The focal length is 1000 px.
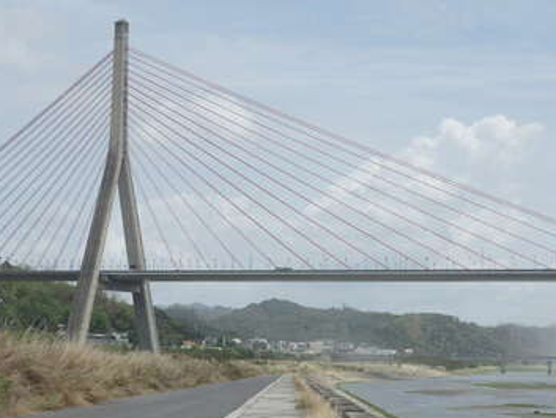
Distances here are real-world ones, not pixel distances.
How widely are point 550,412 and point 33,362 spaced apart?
19.6 metres

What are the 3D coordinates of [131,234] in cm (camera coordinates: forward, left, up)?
(6327, 923, -160)

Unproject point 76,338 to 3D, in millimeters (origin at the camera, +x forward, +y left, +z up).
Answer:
(61852, 12430, -7981)

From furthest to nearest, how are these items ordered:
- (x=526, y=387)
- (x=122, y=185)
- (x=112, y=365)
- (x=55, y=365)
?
1. (x=526, y=387)
2. (x=122, y=185)
3. (x=112, y=365)
4. (x=55, y=365)

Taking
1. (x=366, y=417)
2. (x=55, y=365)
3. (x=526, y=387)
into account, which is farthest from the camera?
(x=526, y=387)

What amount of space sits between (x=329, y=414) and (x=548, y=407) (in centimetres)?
2494

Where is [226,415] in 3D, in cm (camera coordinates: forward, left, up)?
(2465, 129, -512)

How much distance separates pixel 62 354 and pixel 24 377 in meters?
4.10

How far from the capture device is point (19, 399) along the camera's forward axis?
24.8 m

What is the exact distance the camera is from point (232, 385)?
5504cm

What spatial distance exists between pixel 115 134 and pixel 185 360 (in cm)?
1602

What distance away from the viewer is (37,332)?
32.3 m

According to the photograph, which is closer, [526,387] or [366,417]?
[366,417]

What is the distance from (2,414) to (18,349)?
16.6 feet

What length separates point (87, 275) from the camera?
6180cm

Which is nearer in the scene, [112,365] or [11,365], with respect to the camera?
[11,365]

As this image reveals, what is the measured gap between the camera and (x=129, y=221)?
62.4m

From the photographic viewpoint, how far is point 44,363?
28.4 m

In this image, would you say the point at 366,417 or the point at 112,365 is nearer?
the point at 366,417

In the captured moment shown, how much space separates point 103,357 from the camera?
37578 millimetres

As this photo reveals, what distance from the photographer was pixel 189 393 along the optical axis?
41468 millimetres

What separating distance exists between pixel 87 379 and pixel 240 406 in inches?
205

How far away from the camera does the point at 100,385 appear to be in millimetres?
32880
